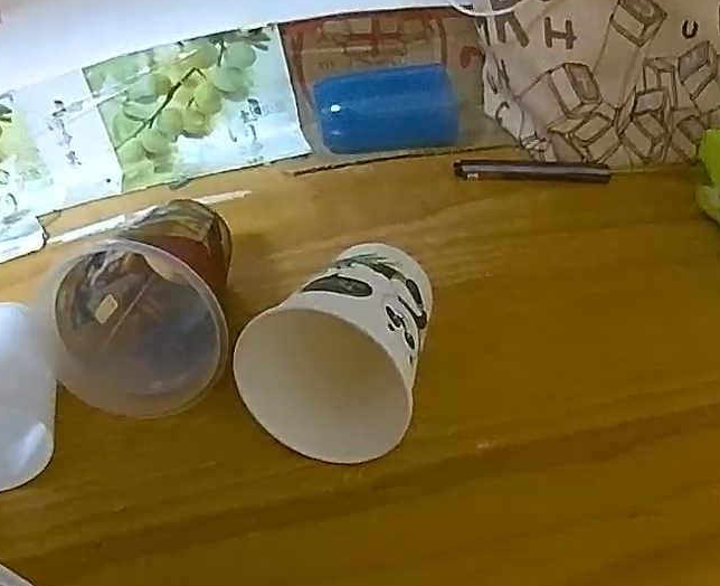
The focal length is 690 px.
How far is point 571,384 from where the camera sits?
0.31m

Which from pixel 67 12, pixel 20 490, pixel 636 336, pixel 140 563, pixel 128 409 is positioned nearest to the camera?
pixel 140 563

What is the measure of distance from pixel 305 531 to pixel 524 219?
26.7cm

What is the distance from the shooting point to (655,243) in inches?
16.28

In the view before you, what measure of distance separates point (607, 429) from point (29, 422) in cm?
25.2

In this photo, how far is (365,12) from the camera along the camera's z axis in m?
0.54

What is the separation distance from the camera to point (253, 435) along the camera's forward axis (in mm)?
297

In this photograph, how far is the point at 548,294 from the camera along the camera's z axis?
371 millimetres

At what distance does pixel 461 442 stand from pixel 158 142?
39.1 cm

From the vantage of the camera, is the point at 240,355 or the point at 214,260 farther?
the point at 214,260

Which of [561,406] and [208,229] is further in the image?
[208,229]

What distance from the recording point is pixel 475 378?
1.044 ft

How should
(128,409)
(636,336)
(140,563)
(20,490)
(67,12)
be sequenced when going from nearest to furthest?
(140,563) → (20,490) → (128,409) → (636,336) → (67,12)

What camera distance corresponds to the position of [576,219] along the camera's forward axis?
0.44 m

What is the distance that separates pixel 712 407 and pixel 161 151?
45.3cm

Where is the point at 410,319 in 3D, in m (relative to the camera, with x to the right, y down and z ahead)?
(0.020, 0.010, 0.280)

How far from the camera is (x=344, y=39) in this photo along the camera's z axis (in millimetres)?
547

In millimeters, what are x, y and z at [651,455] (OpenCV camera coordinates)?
(128, 59, 275)

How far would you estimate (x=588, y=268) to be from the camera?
39.0 centimetres

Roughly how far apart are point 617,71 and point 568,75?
0.04 m

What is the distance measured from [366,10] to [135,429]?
0.40 m

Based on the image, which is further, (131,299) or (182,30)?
(182,30)

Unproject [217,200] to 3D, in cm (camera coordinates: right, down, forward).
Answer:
(-9.9, -6.9, 49.5)
